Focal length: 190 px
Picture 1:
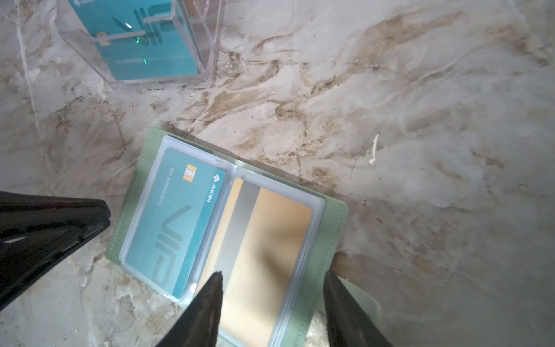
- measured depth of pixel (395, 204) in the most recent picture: 0.115 meters
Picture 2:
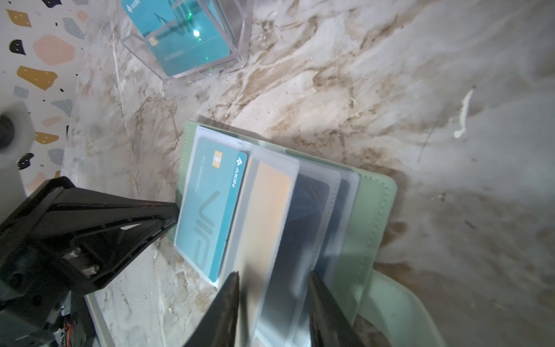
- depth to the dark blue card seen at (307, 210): 0.099 meters
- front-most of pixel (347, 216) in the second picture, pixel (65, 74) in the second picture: pixel (347, 216) in the second picture
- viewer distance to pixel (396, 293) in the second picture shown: 0.084 meters
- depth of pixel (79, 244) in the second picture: 0.134 meters
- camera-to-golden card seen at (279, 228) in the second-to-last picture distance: 0.119 meters
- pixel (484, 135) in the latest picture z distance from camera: 0.074 meters
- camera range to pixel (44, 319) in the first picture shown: 0.170 meters
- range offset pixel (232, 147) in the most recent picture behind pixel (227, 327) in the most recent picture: 0.056 meters
